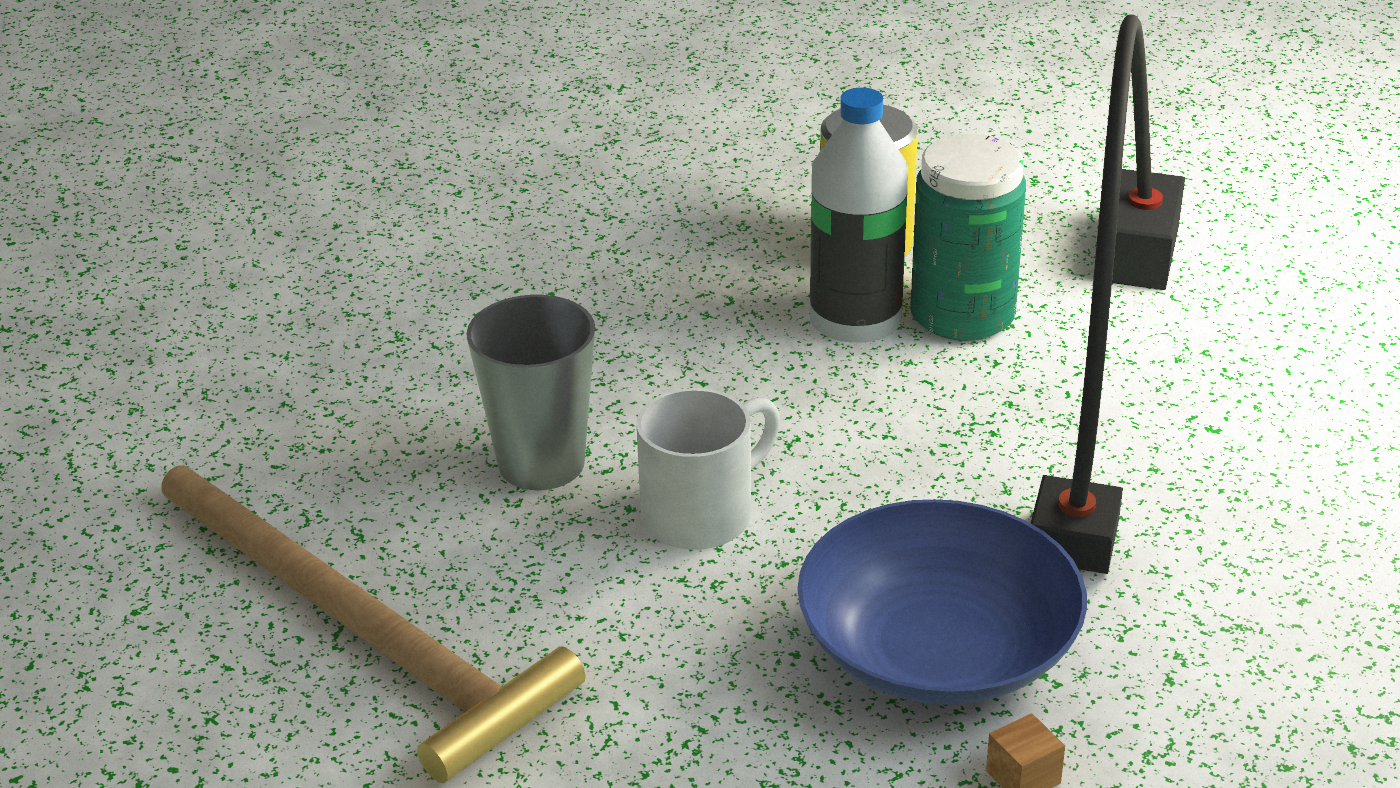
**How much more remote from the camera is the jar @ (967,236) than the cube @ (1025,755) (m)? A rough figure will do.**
0.3 metres

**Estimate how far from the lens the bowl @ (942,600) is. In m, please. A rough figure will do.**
1.4 metres

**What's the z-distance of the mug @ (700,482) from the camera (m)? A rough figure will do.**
1.4 metres

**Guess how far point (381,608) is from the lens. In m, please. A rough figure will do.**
1.3 metres

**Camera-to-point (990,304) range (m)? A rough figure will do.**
1.6 metres

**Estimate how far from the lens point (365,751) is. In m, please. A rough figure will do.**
1.3 metres

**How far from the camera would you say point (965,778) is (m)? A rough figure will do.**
1.2 metres

